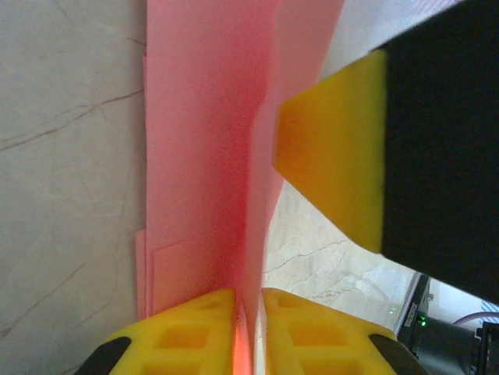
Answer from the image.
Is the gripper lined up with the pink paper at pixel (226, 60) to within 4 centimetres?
No.

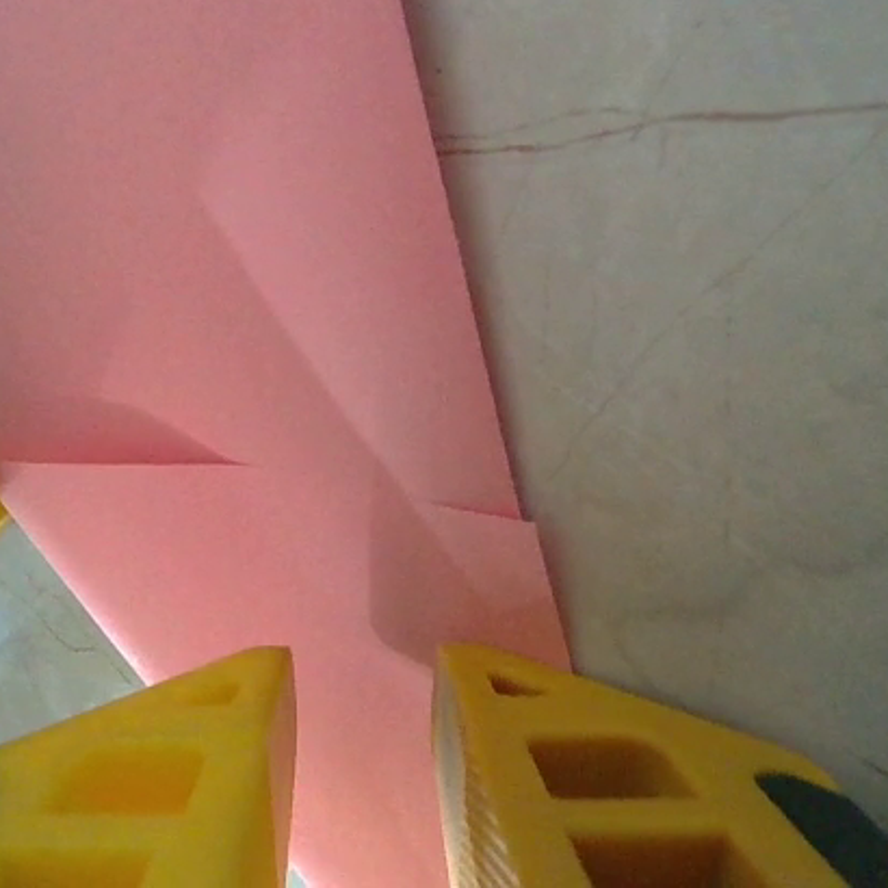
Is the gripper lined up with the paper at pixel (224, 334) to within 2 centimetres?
No.

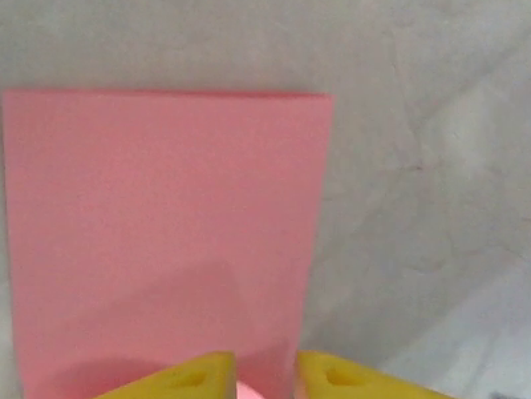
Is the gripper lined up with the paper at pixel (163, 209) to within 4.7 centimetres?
Yes.

